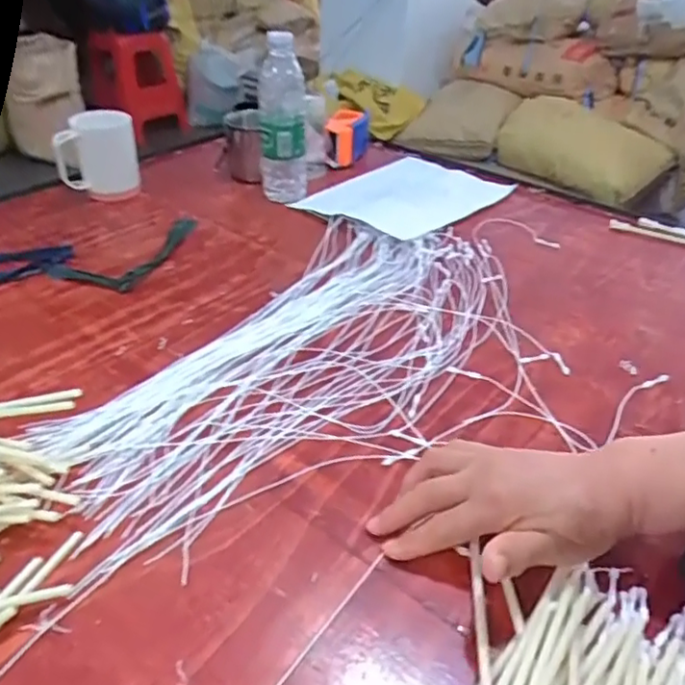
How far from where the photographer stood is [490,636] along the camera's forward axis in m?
0.365

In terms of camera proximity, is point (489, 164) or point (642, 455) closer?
point (642, 455)

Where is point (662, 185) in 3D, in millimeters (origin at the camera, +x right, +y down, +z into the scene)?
(1226, -603, 2304)

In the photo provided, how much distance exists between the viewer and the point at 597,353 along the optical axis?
0.583m

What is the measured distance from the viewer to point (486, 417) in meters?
0.514

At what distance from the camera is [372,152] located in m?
1.047

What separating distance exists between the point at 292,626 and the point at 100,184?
2.225 feet

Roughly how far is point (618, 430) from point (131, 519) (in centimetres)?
39.7

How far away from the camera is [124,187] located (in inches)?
33.15

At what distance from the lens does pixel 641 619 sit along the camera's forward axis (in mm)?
369

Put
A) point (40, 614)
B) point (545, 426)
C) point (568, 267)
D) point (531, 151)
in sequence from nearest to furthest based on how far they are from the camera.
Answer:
point (40, 614)
point (545, 426)
point (568, 267)
point (531, 151)

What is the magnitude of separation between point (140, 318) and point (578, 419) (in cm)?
43.0

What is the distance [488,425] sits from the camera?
509 mm

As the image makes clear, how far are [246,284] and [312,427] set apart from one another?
0.236 meters

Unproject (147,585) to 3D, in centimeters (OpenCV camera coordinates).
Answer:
(-12.3, 15.3, 38.0)

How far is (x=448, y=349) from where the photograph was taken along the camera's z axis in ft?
1.898

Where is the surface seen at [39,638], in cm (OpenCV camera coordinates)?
(-17.8, 17.4, 35.3)

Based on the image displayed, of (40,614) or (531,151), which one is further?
(531,151)

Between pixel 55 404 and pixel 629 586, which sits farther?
pixel 55 404

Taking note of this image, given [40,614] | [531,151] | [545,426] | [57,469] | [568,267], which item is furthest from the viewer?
[531,151]

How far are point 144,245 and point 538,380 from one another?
481 millimetres

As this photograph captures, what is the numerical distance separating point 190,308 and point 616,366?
428mm

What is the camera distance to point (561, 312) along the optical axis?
65.4 centimetres
